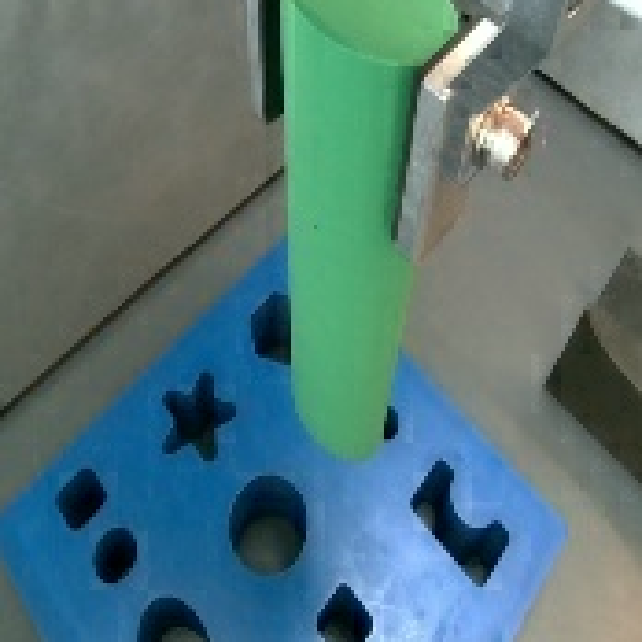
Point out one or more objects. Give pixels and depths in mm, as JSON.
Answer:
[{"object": "blue block", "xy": [116, 514], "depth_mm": 319}]

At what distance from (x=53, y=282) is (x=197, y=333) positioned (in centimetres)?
11.4

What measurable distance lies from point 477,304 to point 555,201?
120 mm

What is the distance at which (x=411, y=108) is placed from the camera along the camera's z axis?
0.405 ft

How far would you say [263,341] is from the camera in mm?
410

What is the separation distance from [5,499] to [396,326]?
0.304 meters

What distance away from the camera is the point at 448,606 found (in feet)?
1.010

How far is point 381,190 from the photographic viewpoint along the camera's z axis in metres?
0.137

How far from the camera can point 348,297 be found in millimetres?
163

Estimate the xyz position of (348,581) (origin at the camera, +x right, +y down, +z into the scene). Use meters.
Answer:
(0.014, 0.102, 0.311)

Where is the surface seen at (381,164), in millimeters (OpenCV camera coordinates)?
(14, -27, 132)

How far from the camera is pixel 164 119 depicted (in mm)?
433

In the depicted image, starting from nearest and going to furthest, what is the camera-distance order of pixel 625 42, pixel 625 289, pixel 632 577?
pixel 632 577
pixel 625 289
pixel 625 42

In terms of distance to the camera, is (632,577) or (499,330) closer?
(632,577)

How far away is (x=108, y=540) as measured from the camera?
319 mm

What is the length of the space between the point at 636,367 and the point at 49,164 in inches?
17.25

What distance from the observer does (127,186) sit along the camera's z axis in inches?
16.61

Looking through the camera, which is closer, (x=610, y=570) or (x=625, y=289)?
(x=610, y=570)
